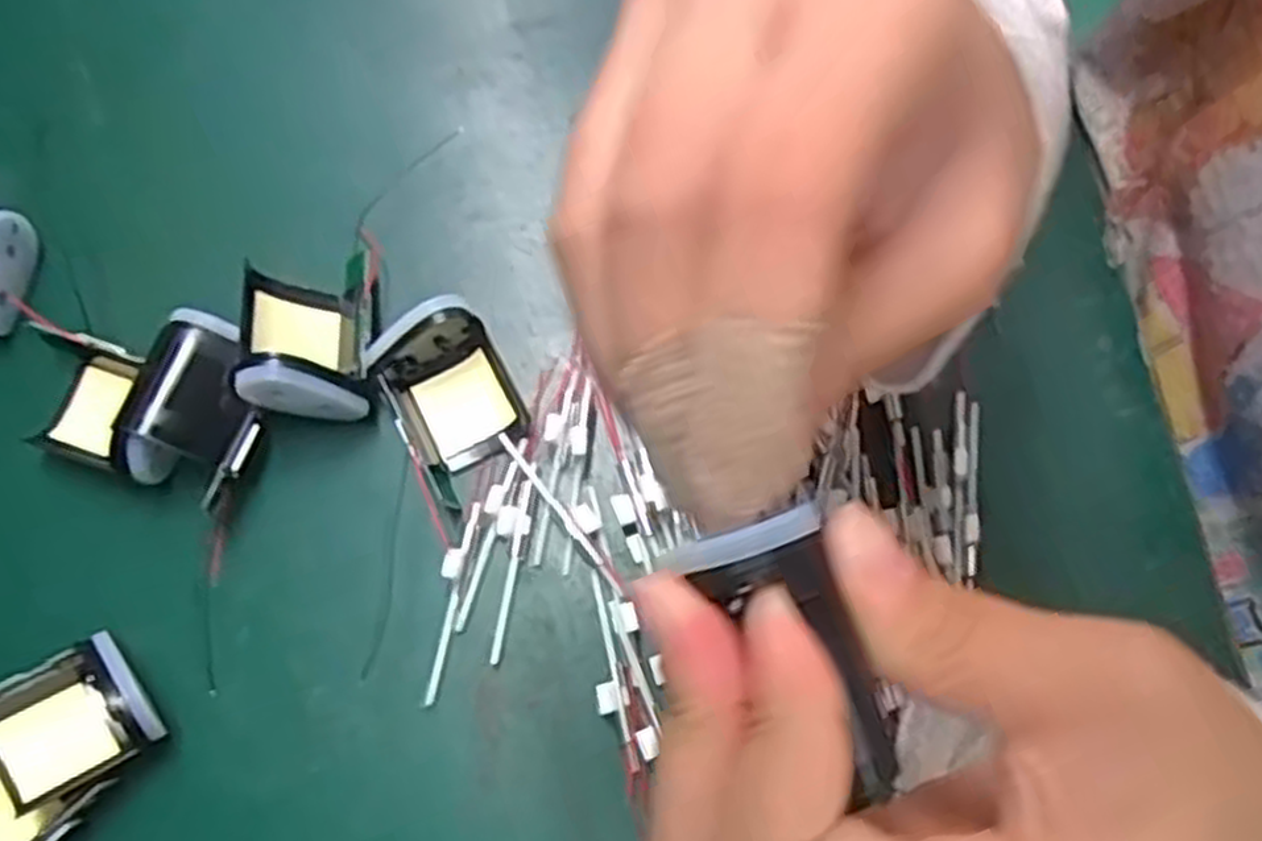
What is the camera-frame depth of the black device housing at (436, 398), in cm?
29.1
